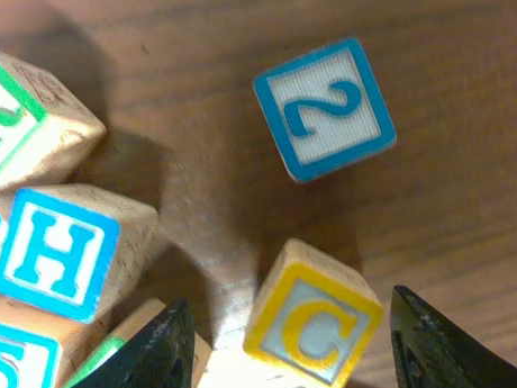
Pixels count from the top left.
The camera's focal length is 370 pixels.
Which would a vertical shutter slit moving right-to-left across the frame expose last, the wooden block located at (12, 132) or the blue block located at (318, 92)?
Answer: the wooden block
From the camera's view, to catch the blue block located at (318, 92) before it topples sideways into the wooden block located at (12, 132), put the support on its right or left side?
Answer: left
